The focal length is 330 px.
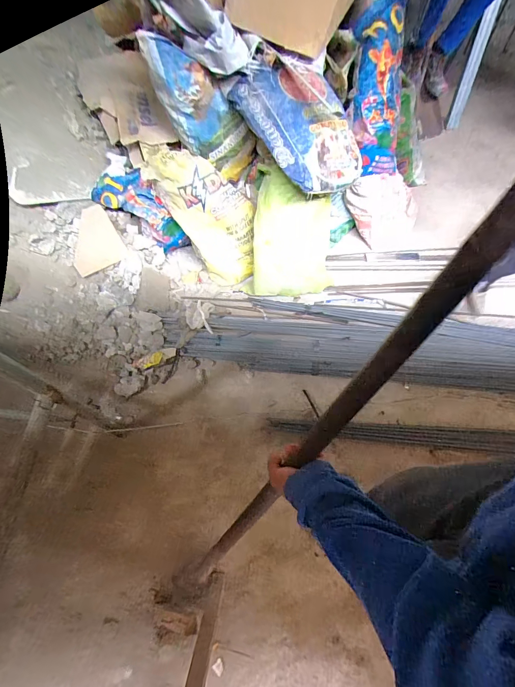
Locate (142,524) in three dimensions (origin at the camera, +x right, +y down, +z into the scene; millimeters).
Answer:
(-400, 628, 1144)

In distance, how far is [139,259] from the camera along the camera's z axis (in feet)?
4.966

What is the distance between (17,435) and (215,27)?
150.6cm

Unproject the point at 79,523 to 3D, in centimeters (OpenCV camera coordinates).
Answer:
(-61.7, 62.6, 114.5)

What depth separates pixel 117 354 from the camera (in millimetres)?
1408

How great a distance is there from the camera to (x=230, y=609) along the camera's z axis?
1.017 meters

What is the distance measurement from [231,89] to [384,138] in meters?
0.681

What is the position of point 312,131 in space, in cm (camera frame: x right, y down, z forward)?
(18.6, -72.0, 111.9)

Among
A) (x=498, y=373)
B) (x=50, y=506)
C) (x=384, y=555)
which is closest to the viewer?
(x=384, y=555)

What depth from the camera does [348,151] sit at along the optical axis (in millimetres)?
1204

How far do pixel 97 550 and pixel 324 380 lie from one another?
1.001 m

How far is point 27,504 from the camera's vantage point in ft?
3.875

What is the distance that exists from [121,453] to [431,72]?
2.792 meters

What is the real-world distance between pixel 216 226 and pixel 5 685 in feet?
5.324

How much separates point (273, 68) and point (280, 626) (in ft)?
5.898

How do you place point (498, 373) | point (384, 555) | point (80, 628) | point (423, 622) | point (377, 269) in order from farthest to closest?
point (377, 269) → point (498, 373) → point (80, 628) → point (384, 555) → point (423, 622)

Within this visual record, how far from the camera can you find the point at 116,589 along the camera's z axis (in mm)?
1046

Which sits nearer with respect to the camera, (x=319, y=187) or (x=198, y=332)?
(x=319, y=187)

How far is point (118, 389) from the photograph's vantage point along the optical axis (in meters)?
1.318

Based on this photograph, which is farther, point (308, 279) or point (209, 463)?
point (308, 279)

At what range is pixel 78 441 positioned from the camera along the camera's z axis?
1.258 metres

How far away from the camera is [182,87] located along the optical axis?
43.24 inches

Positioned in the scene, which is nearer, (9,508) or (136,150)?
(9,508)
